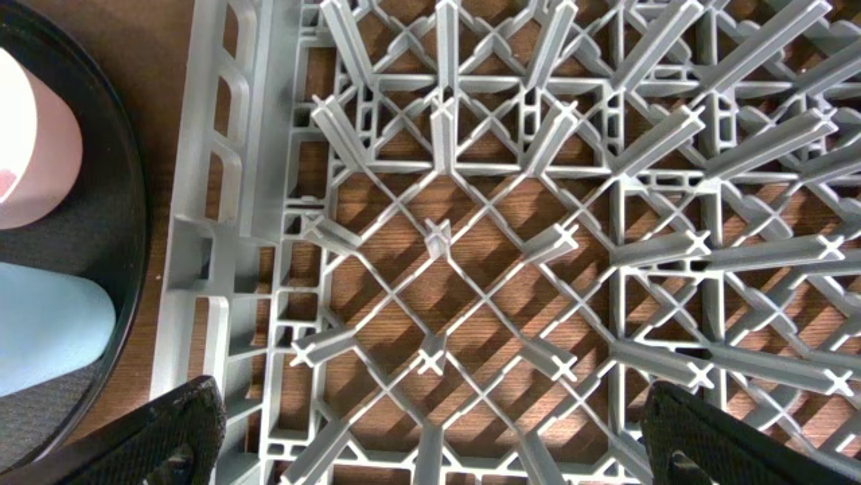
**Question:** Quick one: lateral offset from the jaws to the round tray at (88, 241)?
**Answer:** 227 millimeters left

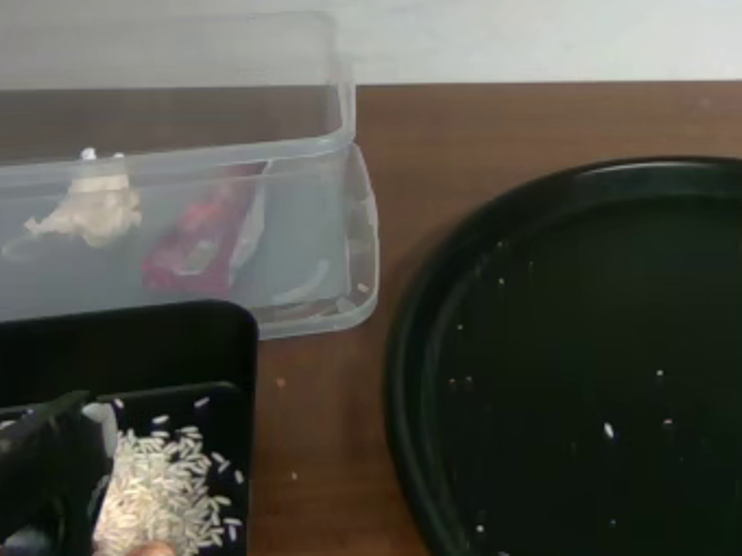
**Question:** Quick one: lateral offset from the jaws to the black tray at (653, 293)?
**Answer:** 104 millimeters right

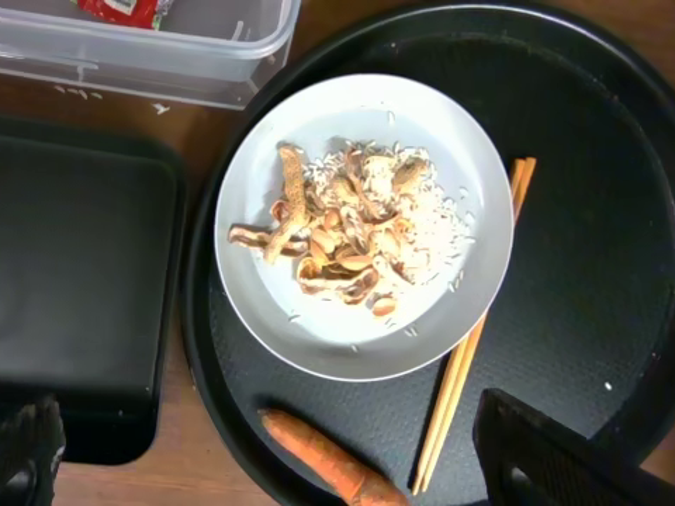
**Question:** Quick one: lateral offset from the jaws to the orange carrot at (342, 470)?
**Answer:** 46 millimeters right

